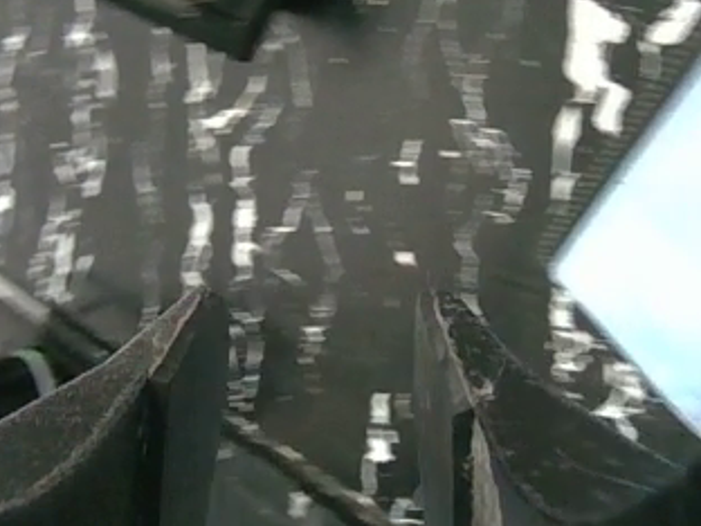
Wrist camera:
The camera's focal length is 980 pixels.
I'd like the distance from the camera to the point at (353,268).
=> About 37.4 cm.
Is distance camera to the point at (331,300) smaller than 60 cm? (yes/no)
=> Yes.
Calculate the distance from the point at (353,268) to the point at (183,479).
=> About 25.7 cm.
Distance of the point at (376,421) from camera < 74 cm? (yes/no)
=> Yes.
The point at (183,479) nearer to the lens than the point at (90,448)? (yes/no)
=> No.
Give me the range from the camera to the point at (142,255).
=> About 48.9 cm.
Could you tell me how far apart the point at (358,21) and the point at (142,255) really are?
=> About 18.7 cm.
